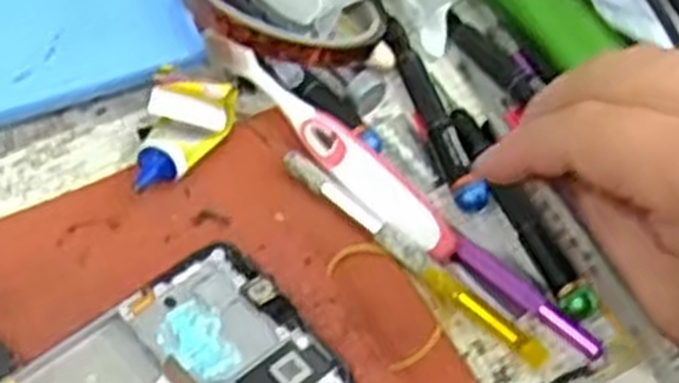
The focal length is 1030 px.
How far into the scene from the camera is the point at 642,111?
312mm

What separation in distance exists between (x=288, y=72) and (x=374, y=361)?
0.14 meters

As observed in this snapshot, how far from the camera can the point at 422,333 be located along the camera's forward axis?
0.37 meters

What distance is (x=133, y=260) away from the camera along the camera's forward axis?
38.1cm

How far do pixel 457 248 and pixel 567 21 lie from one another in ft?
0.38

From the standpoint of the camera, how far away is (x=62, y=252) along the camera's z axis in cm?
38.4

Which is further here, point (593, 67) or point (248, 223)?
point (248, 223)

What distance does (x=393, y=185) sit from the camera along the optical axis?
0.40 meters

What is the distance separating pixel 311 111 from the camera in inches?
16.35

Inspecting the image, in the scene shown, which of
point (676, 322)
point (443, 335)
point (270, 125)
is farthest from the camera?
point (270, 125)

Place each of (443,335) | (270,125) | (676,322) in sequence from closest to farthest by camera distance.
(676,322) → (443,335) → (270,125)

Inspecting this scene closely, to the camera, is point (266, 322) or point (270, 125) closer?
point (266, 322)

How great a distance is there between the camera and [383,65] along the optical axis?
0.45 m

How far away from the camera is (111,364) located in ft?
1.06

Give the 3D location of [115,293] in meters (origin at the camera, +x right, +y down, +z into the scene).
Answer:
(-0.076, 0.034, 0.345)

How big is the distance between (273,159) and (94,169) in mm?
72

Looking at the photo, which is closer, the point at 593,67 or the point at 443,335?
the point at 593,67

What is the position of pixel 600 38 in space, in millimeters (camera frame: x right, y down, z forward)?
(108, -63, 430)

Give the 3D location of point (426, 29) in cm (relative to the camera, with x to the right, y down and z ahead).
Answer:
(3.8, -7.1, 46.0)

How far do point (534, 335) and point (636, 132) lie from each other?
0.331ft

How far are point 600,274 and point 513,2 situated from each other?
6.42 inches

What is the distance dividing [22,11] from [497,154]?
0.687 feet

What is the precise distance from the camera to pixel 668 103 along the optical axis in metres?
0.31
